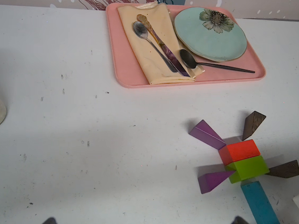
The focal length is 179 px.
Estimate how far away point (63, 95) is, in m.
0.348
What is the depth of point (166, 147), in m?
0.332
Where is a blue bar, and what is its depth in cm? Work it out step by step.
Location: (263, 213)
Endpoints: (254, 218), (272, 209)
Span in pixels = √((272 − 254)² + (218 − 209)²) = 20 px
True span ≈ 3.3 cm
Distance = focal length × true span ÷ span in pixels = 179 × 3.3 ÷ 20 = 29.5 cm
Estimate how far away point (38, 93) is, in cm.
34.0
